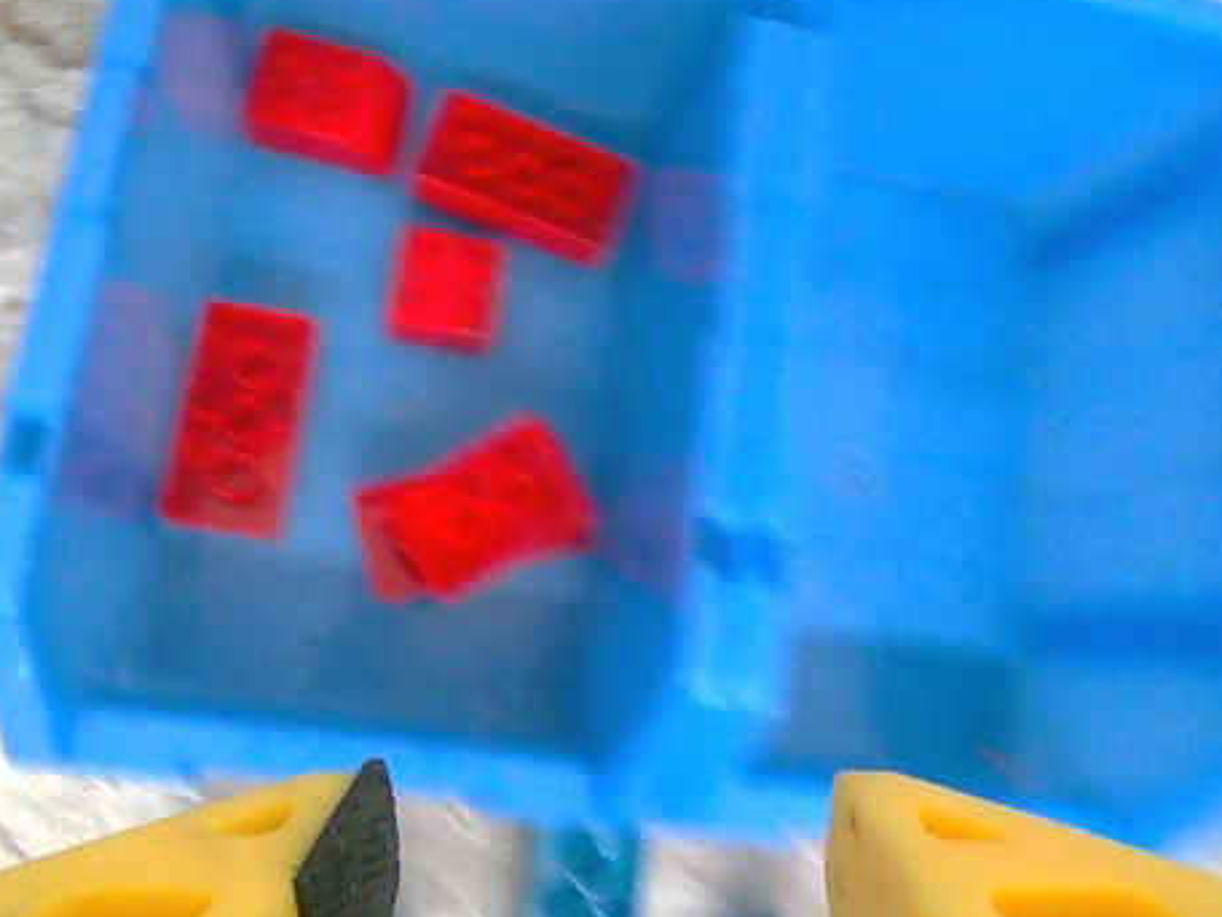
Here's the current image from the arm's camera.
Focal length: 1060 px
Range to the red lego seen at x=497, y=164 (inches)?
I'd say 12.9 in.
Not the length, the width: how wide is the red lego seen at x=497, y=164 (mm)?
36 mm
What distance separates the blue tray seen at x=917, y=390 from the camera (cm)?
Looks like 36.9 cm.
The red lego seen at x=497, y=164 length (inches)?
Approximately 2.5 in.
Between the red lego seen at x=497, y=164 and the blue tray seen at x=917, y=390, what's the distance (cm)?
Straight line: 16.4 cm.
